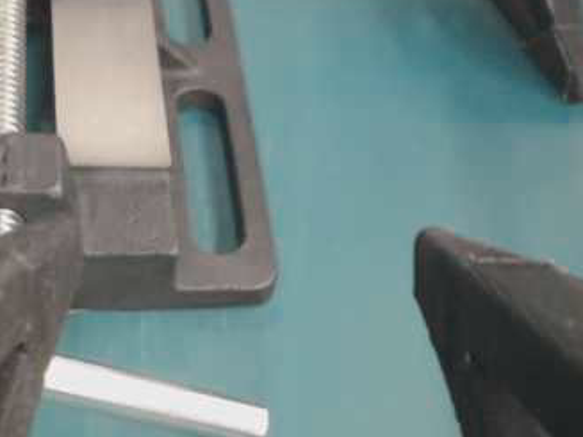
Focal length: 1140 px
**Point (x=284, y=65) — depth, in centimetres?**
Its depth is about 42.4 cm.

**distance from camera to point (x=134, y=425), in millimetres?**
That's 319 mm.

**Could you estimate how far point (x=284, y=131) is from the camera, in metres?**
Roughly 0.402 m.

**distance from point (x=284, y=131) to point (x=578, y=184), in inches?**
Roughly 4.3 in.

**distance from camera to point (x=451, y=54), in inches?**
Around 17.6 in.

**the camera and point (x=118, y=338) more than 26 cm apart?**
yep

